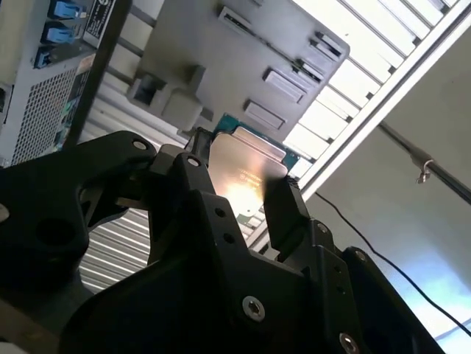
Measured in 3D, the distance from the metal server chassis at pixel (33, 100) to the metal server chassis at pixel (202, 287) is 266 mm.
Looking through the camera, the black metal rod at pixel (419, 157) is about 568 mm away.
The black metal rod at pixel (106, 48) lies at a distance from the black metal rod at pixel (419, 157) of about 575 mm.
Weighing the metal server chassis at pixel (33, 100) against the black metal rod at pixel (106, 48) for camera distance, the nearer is the metal server chassis.
